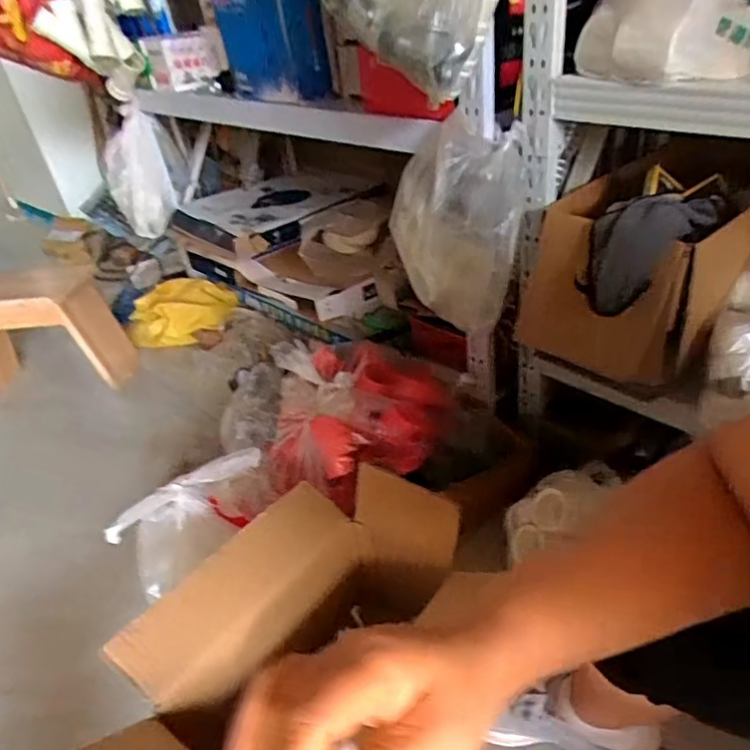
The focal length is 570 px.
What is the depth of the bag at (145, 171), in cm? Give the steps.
Edge pixels: (121, 107), (177, 208)
True size ≈ 30.6 cm
Apparent size = sqrt((177 - 121)^2 + (208 - 107)^2) = 115 px
Depth = focal length * true size / apparent size = 570 * 30.6 / 115 = 151.7 cm
